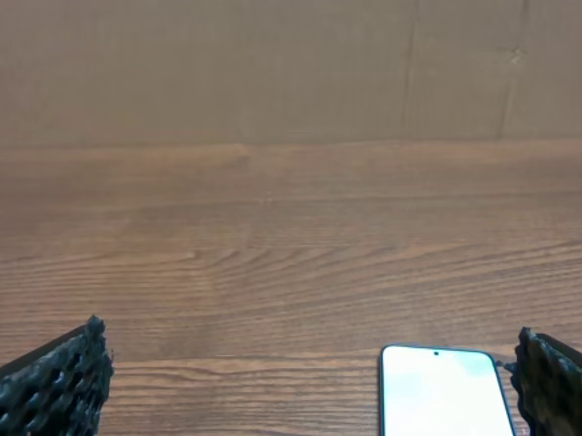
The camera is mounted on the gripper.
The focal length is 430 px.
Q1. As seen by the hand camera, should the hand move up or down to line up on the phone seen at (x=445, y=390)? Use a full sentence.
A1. For the fingers to point right at the phone seen at (x=445, y=390), the wrist-cam view says move down.

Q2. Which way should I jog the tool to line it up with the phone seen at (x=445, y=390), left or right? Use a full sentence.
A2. Relative to the end effector, the phone seen at (x=445, y=390) falls on the right.

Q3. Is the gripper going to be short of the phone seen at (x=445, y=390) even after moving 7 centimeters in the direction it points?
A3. Yes.

